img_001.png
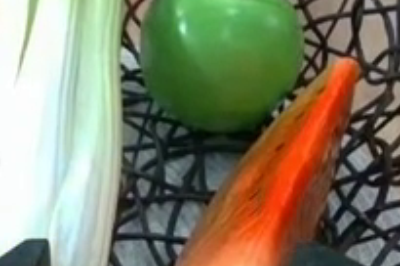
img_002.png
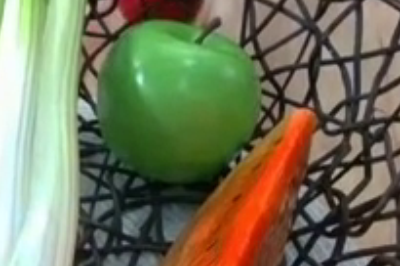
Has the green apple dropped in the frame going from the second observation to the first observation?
no
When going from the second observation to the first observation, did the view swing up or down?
down
